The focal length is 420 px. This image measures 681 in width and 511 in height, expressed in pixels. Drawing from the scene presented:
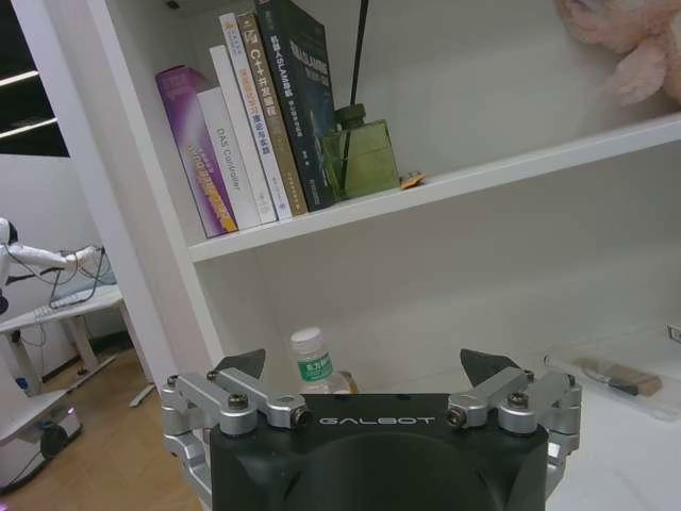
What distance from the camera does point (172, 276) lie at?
736 mm

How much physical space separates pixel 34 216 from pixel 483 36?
439.2 centimetres

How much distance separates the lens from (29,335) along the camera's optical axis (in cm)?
330.9

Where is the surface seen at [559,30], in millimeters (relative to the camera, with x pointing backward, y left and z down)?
(-613, -320, -342)

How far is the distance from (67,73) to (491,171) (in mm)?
675

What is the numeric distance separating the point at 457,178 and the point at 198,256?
298 mm

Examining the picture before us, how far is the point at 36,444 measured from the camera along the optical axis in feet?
7.29

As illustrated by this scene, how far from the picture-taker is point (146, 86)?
0.46m

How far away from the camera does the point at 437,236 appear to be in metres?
0.69

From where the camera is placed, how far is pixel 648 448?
1.533 feet

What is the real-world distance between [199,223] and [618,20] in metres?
0.61

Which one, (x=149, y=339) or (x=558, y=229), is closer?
(x=558, y=229)

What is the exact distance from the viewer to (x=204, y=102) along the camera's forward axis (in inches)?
19.46

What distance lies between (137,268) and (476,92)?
633 mm

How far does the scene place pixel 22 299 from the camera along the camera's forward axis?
326.7 cm

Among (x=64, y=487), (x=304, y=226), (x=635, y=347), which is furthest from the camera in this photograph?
(x=64, y=487)

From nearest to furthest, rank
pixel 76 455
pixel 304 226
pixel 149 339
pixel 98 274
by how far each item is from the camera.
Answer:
1. pixel 304 226
2. pixel 149 339
3. pixel 76 455
4. pixel 98 274

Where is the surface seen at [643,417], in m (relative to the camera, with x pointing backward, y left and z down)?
(-0.514, -0.371, 0.192)

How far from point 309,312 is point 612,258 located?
1.674 feet

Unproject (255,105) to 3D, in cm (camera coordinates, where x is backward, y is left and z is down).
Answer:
(-48.4, 10.0, -18.1)

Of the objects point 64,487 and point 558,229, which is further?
point 64,487

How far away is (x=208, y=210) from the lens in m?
0.52

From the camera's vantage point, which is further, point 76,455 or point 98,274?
point 98,274
